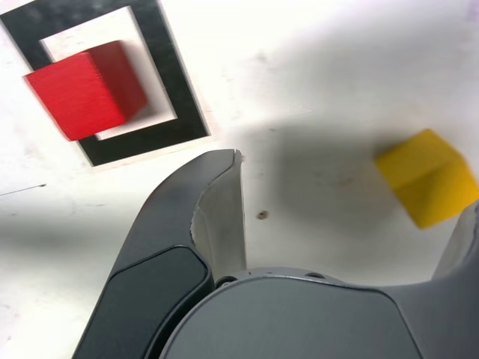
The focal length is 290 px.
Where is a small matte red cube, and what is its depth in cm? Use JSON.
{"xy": [90, 91], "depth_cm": 15.2}
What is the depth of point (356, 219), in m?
0.236
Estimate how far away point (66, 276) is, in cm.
30.1
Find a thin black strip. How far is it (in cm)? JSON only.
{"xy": [40, 19], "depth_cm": 17.2}
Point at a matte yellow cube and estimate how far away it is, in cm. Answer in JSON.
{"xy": [428, 175], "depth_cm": 16.5}
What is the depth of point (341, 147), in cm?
20.3
